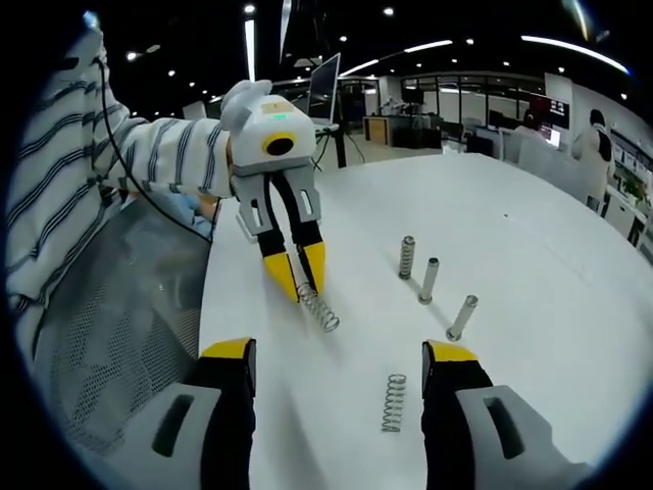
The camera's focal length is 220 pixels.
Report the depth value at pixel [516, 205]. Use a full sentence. The estimated depth of pixel [516, 205] from the camera is 39.8cm.
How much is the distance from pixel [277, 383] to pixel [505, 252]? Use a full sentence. As the crow flies, pixel [277, 383] to pixel [505, 252] is 36.9cm.
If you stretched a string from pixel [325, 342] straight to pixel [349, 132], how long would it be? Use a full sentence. The actual distance between pixel [325, 342] and pixel [349, 132] is close to 602.5cm.
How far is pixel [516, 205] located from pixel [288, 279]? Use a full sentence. Going straight from pixel [516, 205] to pixel [288, 279] covers 56.3cm.
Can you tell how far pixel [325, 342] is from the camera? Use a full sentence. Pixel [325, 342] lies at roughly 20.4cm from the camera.
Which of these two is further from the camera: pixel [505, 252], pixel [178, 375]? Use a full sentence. Given pixel [505, 252] and pixel [178, 375], the farther one from the lens is pixel [505, 252].
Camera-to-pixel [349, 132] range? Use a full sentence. Pixel [349, 132] sits 525.0cm from the camera.
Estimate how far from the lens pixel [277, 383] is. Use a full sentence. The z-distance from the camera to pixel [277, 383] is 16.9cm.
